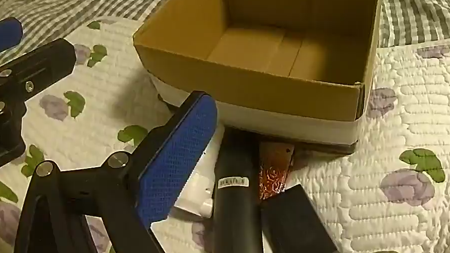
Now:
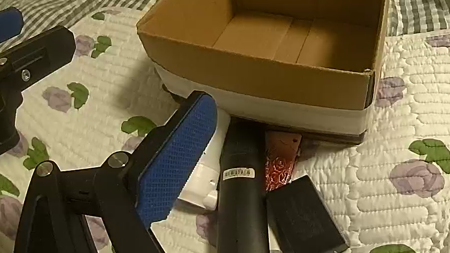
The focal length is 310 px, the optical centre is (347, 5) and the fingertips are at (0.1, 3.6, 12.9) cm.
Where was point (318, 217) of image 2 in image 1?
[311, 225]
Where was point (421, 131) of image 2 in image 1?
[411, 141]
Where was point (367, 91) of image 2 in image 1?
[358, 103]
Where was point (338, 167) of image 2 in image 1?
[330, 177]
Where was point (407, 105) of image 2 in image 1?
[398, 116]
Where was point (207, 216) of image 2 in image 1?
[203, 224]
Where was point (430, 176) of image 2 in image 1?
[421, 185]
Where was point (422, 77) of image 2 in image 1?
[413, 88]
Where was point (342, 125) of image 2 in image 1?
[334, 136]
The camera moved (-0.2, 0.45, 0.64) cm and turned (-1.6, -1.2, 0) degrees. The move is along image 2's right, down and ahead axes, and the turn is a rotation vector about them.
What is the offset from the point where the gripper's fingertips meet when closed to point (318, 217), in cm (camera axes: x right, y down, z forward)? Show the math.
Match in image 1: (311, 225)
Lens distortion: too large to triangulate
Depth ≈ 18.2 cm
Right of the camera ≈ -2.0 cm
Down from the camera ≈ 15.1 cm
Offset = (right, down, depth) - fingertips = (-2.0, 15.1, 18.2) - (0.1, 3.6, 12.9) = (-2.1, 11.5, 5.3) cm
Between the fingers? no
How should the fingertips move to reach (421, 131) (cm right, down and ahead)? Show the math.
Match in image 1: (411, 141)
Lens distortion: too large to triangulate
Depth ≈ 27.8 cm
Right of the camera ≈ 7.2 cm
Down from the camera ≈ 12.3 cm
Offset = (right, down, depth) - fingertips = (7.2, 12.3, 27.8) - (0.1, 3.6, 12.9) = (7.1, 8.7, 14.9) cm
Between the fingers? no
